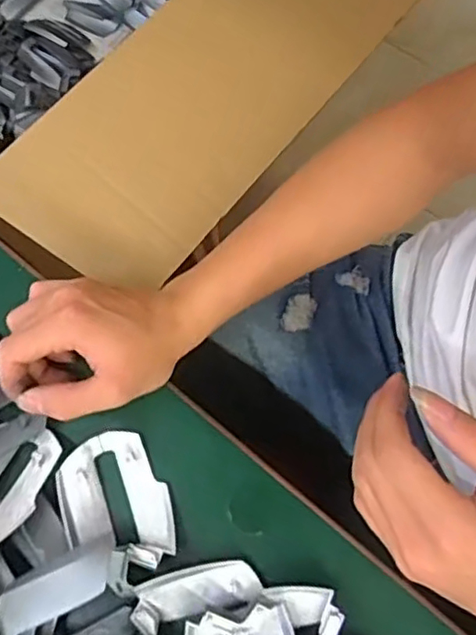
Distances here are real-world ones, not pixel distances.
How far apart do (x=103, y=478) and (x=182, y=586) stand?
7.8cm

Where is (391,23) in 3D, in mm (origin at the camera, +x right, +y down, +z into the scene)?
(153, -290, 560)

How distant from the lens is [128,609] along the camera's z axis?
1.273ft

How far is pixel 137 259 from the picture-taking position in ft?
1.673

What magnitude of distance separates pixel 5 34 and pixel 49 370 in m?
0.510

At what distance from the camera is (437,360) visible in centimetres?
45.3

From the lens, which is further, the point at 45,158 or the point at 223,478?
the point at 45,158

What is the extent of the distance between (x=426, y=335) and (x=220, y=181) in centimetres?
21.3

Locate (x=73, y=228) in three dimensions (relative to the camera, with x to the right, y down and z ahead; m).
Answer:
(-0.137, -0.077, 0.510)

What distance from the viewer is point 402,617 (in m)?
0.399

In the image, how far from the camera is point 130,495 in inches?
16.27

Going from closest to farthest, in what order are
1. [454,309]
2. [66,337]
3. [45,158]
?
[66,337], [454,309], [45,158]

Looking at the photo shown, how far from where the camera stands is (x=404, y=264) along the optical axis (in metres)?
0.513

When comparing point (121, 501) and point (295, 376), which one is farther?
point (295, 376)

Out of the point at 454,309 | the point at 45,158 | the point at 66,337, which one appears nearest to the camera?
the point at 66,337

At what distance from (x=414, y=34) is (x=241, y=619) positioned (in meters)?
1.319

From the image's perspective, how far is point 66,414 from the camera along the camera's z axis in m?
0.401

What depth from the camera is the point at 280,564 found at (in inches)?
15.98

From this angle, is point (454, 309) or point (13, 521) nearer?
point (13, 521)

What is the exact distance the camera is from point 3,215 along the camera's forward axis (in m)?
0.508

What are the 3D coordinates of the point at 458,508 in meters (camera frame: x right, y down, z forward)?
(0.099, 0.082, 0.297)

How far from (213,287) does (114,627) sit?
201mm

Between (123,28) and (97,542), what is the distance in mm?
615
